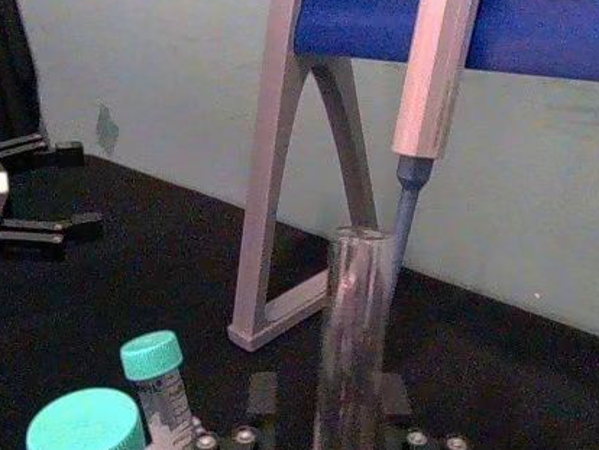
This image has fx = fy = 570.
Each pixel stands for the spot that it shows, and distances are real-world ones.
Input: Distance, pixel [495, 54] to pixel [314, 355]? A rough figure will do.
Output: around 24 cm
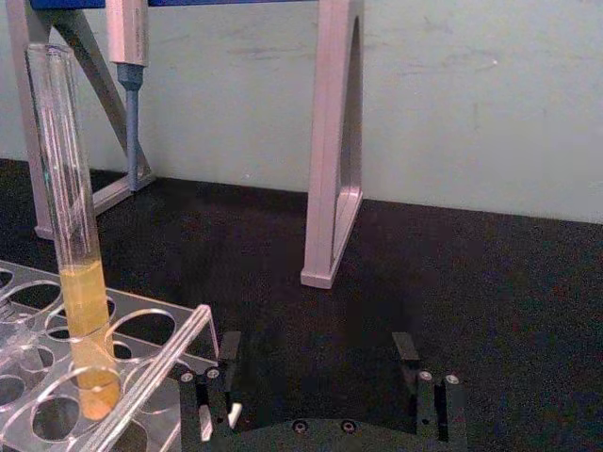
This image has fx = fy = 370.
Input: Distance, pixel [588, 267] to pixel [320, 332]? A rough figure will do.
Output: around 25 cm
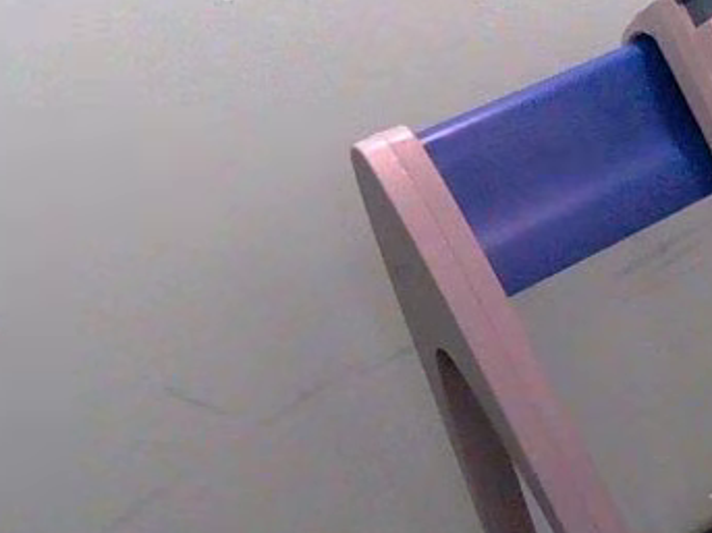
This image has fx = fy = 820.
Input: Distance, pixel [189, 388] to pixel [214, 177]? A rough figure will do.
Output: around 10 cm
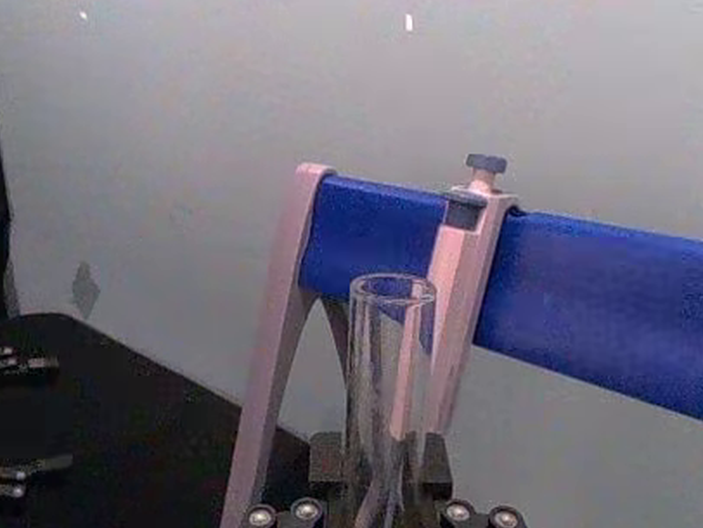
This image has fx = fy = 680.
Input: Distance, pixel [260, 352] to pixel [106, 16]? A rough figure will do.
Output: around 47 cm
